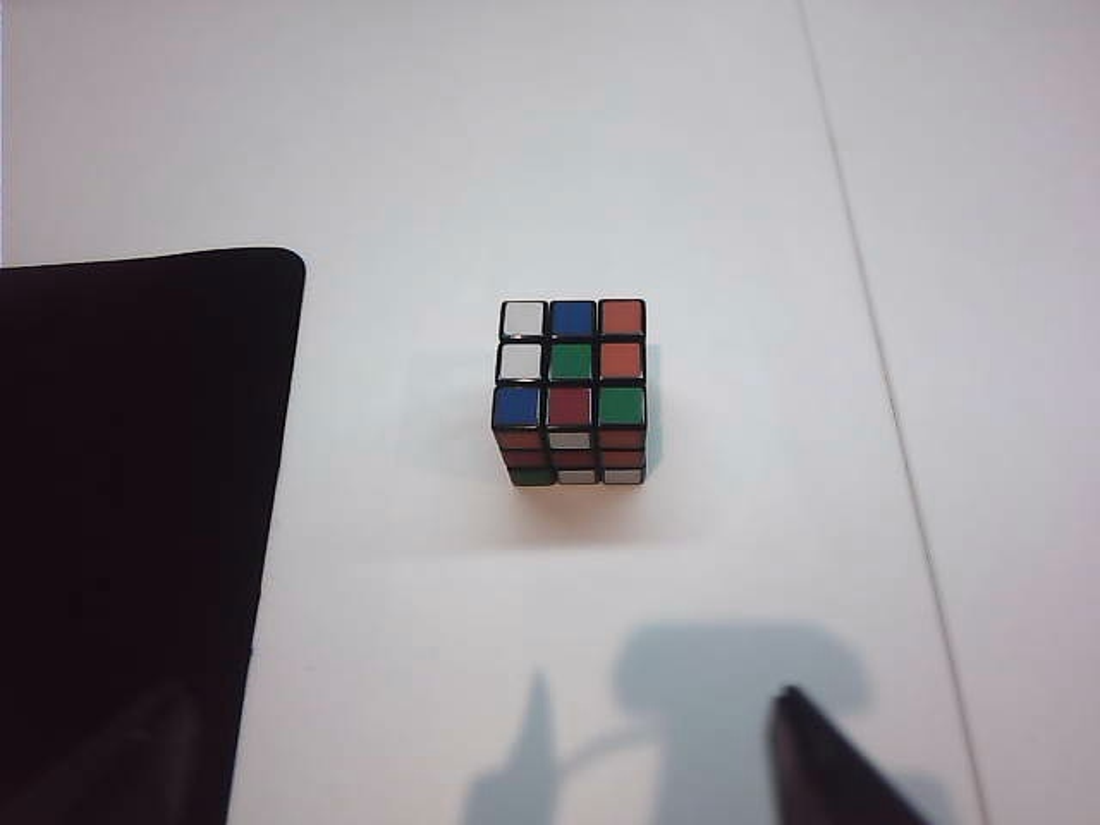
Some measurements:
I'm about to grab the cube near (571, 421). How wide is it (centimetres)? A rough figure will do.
Somewhere near 6 cm.
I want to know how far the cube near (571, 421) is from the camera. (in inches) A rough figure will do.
It's 11 in away.
